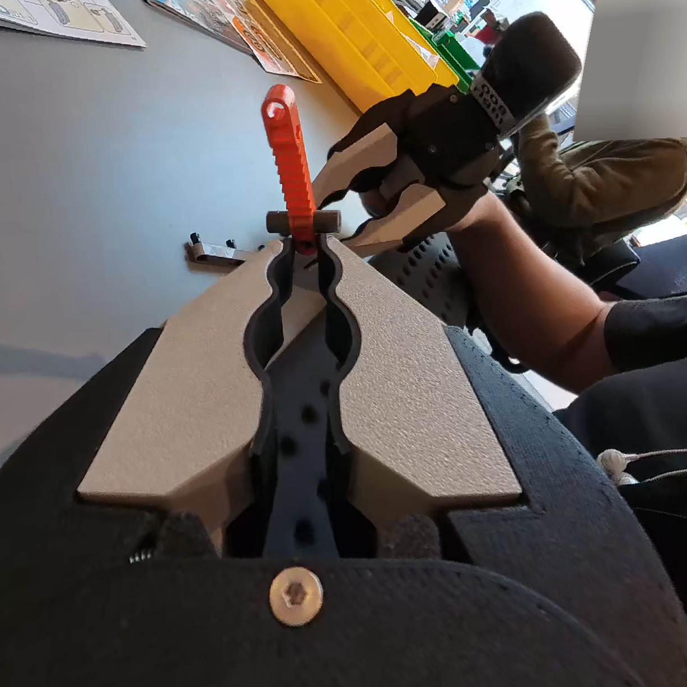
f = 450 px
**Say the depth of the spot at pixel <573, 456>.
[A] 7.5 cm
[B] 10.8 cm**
[A] 7.5 cm

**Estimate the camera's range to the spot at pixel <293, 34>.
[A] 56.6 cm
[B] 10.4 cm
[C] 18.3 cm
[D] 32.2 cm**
[A] 56.6 cm

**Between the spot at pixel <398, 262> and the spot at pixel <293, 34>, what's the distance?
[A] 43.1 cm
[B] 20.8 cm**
[A] 43.1 cm

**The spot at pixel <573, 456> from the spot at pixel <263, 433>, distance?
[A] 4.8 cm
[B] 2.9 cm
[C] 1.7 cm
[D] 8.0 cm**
[A] 4.8 cm

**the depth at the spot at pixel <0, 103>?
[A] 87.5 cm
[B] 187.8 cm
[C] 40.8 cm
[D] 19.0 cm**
[D] 19.0 cm

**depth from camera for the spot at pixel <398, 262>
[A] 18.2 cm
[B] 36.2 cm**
[B] 36.2 cm

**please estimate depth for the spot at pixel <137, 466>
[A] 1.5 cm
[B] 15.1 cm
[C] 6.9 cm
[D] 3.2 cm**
[C] 6.9 cm

